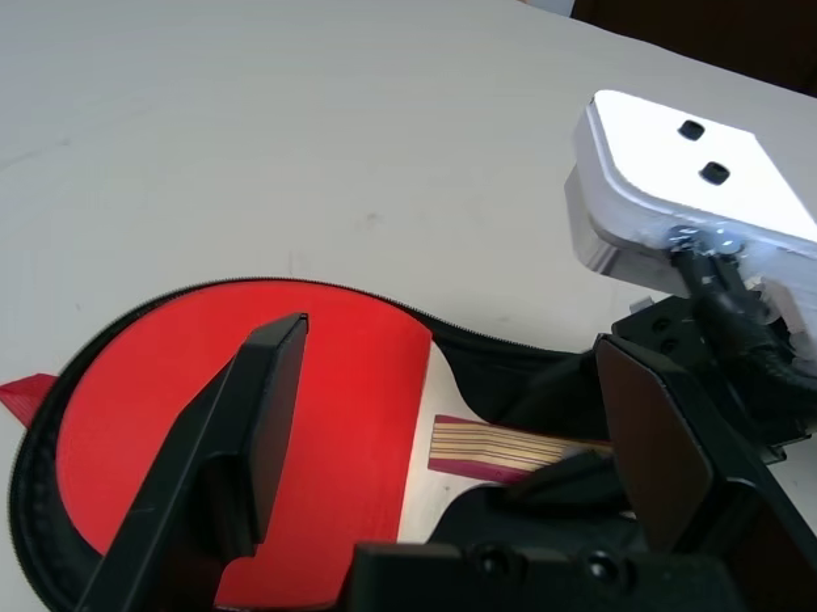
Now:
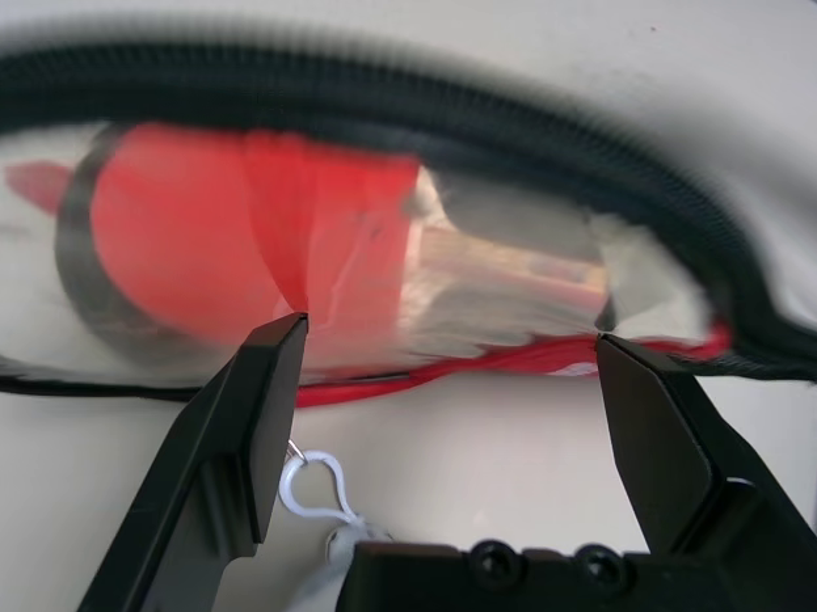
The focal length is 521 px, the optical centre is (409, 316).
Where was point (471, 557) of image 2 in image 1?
on the gripper
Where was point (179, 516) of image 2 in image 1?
on the gripper
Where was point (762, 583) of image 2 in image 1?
on the gripper
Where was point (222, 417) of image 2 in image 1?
on the gripper
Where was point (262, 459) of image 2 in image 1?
on the gripper
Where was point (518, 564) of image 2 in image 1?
on the gripper
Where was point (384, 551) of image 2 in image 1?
on the gripper
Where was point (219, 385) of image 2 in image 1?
on the gripper
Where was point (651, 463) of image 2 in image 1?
on the gripper
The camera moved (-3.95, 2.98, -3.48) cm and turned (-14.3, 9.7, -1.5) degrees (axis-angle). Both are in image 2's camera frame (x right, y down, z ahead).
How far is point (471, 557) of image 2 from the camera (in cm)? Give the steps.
Match in image 1: it moves with the camera, so can't triangulate
Depth by eye ~ 6.0 cm
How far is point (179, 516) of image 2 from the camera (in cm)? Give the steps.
Match in image 1: it moves with the camera, so can't triangulate
Depth by eye ~ 6.7 cm
